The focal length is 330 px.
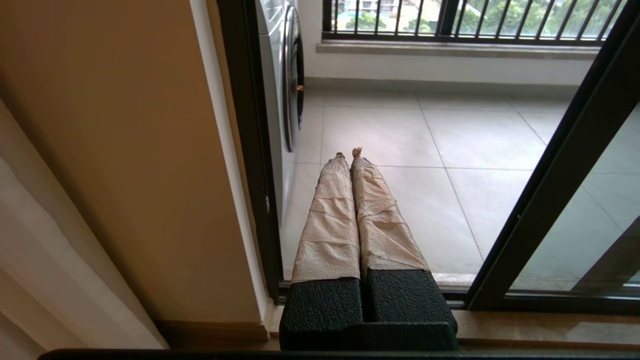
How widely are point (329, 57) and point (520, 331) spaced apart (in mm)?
1718

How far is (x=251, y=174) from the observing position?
0.66m

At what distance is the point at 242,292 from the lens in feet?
2.57

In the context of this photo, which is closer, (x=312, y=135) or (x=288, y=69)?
(x=288, y=69)

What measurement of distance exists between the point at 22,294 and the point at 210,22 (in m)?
0.51

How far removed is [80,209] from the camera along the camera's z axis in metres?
0.61

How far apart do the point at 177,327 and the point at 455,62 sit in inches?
79.08

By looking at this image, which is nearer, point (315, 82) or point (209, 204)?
point (209, 204)

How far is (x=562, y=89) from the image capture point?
205.6cm

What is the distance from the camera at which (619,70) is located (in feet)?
1.68

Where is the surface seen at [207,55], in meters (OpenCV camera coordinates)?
(-0.158, -0.178, 0.446)

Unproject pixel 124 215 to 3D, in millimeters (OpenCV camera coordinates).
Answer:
(-378, 62, 618)

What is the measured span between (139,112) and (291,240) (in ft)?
2.74

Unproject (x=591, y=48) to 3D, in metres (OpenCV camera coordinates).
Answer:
(1.634, -0.819, 1.940)

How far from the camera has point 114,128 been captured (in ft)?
1.62

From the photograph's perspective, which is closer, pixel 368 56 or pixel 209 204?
pixel 209 204

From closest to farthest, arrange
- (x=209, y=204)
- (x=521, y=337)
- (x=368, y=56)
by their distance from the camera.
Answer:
(x=209, y=204) → (x=521, y=337) → (x=368, y=56)

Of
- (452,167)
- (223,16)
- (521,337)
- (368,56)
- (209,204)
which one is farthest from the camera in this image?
(368,56)

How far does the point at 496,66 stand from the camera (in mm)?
1988

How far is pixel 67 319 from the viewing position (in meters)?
0.55

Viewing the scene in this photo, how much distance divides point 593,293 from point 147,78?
4.057 ft

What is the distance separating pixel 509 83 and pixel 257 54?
205.4cm

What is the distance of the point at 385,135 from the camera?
5.735 feet
